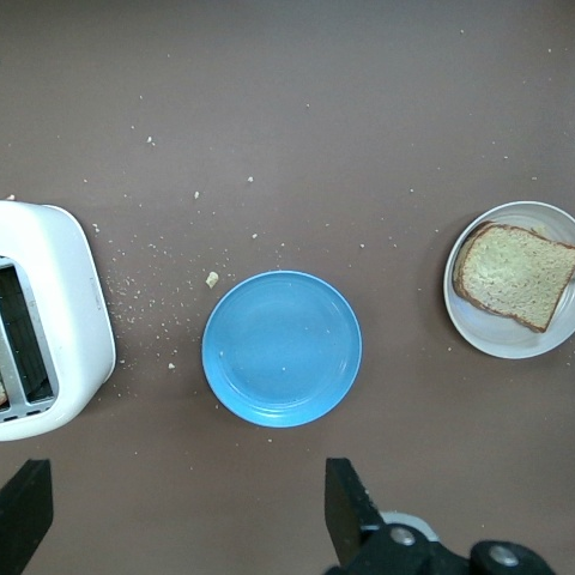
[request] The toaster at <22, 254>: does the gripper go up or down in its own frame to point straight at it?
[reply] It's up in the gripper's frame.
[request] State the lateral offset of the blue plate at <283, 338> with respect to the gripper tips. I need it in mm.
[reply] 90 millimeters right or so.
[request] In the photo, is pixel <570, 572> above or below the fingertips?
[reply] In the photo, pixel <570, 572> is below the fingertips.
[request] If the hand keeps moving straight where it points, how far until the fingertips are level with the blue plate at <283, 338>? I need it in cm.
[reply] 42.2 centimeters in the pointing direction.
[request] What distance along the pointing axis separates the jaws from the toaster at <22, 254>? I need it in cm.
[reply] Roughly 25.2 centimeters.
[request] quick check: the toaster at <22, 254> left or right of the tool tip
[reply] The answer is left.
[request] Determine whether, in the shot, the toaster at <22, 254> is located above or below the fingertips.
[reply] The toaster at <22, 254> appears above the fingertips in the shot.
